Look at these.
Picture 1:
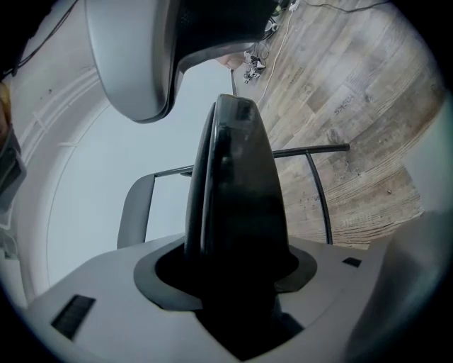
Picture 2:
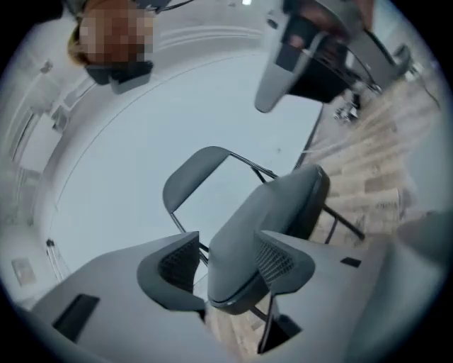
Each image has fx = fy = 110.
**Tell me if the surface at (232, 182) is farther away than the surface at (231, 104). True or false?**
False

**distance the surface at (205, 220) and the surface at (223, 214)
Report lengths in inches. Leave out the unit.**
6.3

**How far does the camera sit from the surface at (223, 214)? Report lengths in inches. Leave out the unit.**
34.5

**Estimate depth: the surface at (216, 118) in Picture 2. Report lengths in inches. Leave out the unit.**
41.1

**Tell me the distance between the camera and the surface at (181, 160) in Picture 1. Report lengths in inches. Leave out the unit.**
34.6

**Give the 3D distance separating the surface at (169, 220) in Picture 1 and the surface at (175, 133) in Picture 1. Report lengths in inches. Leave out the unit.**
32.5

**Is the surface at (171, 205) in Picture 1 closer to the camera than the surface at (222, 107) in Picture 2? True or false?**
True

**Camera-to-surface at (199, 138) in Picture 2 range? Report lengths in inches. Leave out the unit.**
38.0

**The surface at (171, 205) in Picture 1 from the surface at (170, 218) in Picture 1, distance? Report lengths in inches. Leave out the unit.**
3.7

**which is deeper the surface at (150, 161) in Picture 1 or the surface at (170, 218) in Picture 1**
surface at (150, 161) in Picture 1

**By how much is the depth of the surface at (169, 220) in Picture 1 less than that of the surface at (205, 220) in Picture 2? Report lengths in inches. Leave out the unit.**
6.3

